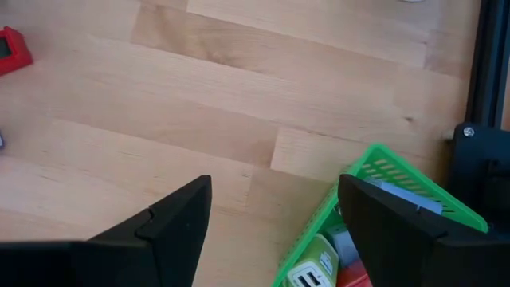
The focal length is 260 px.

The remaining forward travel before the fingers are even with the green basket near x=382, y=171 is 11 cm.
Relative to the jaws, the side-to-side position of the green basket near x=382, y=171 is 10 cm to the right.
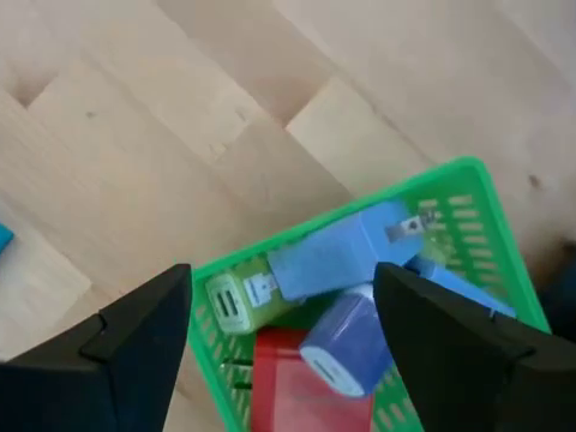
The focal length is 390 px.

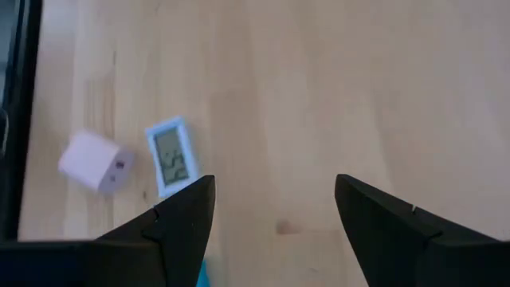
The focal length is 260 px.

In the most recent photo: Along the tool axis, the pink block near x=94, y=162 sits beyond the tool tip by 10 cm.
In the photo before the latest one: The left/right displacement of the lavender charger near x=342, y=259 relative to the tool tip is 3 cm to the right.
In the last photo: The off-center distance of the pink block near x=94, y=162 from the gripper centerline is 14 cm to the left.
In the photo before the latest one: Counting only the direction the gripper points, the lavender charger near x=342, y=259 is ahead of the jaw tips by 5 cm.
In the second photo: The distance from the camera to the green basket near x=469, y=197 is 18 cm.
